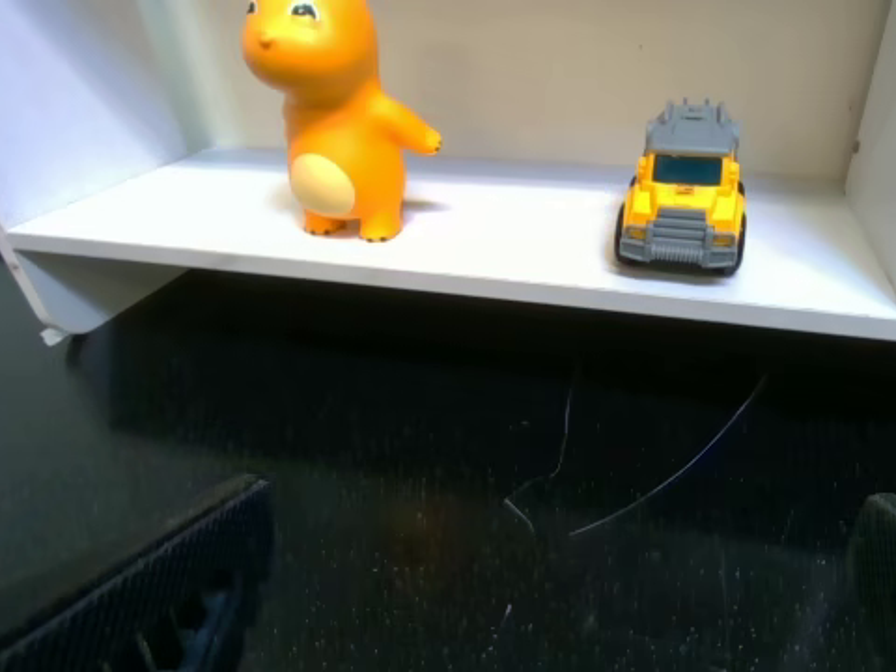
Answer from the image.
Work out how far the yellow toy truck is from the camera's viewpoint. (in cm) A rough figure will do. Around 28 centimeters.
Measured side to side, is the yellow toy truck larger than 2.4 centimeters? Yep.
